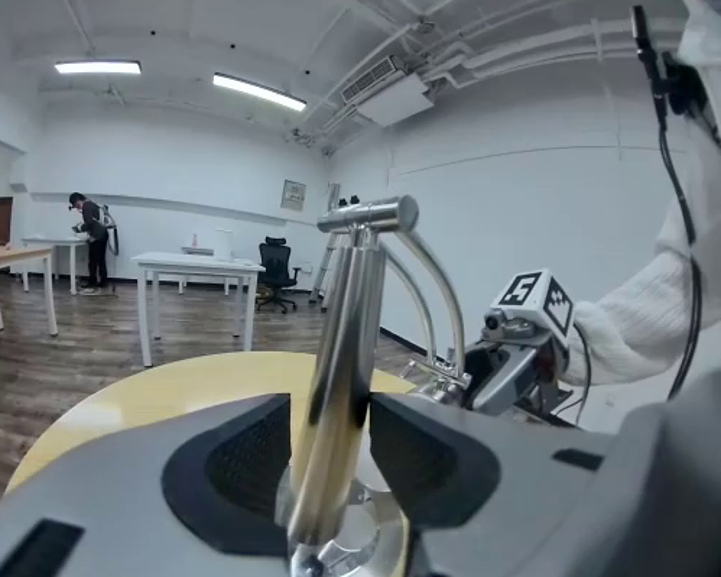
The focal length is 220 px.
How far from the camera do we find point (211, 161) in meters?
2.900

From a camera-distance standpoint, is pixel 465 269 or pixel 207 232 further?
pixel 207 232

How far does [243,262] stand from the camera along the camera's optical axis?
1.626m

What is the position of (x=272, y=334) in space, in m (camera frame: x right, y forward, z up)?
(-0.940, 2.200, -0.507)

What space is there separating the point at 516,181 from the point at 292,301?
321.8 cm

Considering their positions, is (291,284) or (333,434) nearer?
(333,434)

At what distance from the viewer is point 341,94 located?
223.0 cm

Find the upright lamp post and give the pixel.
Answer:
(335, 376)

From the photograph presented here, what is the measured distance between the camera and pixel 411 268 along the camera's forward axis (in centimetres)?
263.6

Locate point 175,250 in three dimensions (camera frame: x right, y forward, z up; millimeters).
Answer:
(-3140, 2925, 645)

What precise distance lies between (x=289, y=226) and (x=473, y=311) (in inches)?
138.15

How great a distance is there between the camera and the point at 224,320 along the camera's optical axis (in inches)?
88.01

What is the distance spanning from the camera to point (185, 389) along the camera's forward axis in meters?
0.260

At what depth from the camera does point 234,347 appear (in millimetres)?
1730

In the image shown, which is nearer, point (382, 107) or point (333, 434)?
point (333, 434)

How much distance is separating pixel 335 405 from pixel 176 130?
4.658m

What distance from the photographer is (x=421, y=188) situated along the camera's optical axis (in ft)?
8.258

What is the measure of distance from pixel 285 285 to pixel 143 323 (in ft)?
6.940
